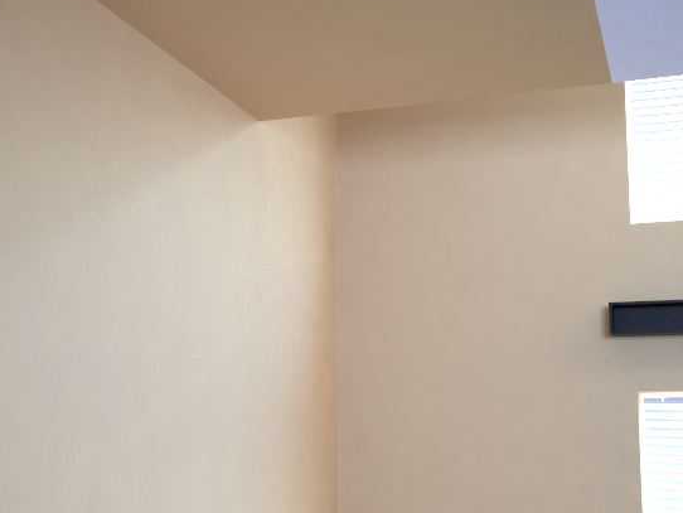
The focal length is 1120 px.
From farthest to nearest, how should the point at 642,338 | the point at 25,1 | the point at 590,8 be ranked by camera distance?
the point at 642,338
the point at 590,8
the point at 25,1

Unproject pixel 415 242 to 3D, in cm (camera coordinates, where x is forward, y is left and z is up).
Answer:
(833, -53, 10)

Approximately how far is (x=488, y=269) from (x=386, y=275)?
29.3 inches

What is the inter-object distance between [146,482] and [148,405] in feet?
1.20

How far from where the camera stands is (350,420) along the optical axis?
8.26 meters

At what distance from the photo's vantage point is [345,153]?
8.59 metres

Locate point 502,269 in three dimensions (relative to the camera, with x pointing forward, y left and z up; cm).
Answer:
(812, -113, -9)

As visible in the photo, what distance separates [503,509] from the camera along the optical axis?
25.8ft

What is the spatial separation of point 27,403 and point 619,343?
471 centimetres

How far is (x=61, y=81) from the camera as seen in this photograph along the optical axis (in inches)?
184

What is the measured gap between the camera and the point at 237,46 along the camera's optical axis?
566 cm

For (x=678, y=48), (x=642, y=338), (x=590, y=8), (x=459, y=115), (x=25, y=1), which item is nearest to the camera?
(x=25, y=1)

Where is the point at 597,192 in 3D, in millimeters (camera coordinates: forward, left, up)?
(8015, -1766, 442)

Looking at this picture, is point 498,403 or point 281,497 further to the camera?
point 498,403

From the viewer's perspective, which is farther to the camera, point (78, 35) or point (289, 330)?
point (289, 330)

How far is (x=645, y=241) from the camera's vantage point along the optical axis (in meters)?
7.87

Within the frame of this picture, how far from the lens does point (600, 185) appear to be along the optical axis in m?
8.02

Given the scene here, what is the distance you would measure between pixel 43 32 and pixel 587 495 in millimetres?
4980

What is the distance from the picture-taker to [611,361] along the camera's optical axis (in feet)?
25.6

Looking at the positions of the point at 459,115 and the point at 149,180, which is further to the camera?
the point at 459,115

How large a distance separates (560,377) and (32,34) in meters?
4.72

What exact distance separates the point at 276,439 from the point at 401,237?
206 cm

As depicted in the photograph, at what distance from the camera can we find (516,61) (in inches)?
237
